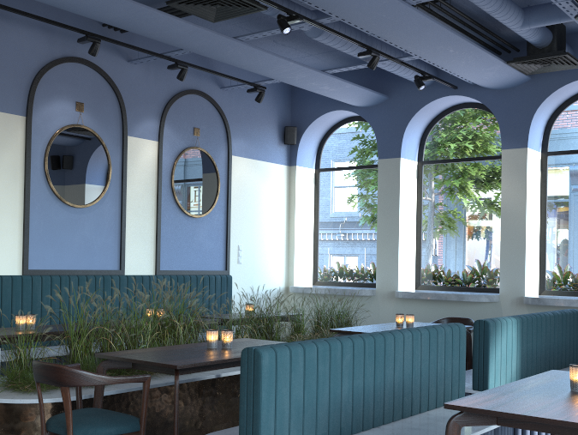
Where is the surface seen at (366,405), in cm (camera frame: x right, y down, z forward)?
(40, 98, 397)

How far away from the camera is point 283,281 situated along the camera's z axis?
10.6m

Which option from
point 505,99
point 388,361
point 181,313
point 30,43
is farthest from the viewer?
point 505,99

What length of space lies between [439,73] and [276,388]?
696 cm

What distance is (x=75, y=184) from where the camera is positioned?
7.70 meters

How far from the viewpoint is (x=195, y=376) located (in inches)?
218

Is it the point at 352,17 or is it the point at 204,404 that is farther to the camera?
the point at 352,17

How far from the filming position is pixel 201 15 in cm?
667

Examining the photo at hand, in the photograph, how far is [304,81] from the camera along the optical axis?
28.8 ft

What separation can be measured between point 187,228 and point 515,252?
12.5ft

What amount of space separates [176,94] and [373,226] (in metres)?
3.34

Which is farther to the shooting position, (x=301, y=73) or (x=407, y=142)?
(x=407, y=142)

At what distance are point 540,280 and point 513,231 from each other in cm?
76

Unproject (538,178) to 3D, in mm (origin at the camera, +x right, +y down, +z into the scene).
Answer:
(2918, -456, 9161)

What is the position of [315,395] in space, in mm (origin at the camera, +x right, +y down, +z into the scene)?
(126, 843, 3591)

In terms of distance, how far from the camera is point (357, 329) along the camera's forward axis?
21.6 ft

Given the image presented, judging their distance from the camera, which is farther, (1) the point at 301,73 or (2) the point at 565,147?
(2) the point at 565,147

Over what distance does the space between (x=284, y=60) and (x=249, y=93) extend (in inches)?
80.0

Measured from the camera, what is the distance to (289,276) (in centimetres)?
1069

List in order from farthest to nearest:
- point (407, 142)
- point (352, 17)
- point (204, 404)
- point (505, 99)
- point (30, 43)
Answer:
point (407, 142) → point (505, 99) → point (30, 43) → point (352, 17) → point (204, 404)

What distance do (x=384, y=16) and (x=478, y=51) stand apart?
1.61 meters

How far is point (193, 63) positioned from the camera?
921 cm

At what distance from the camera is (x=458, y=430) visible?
3.16 metres
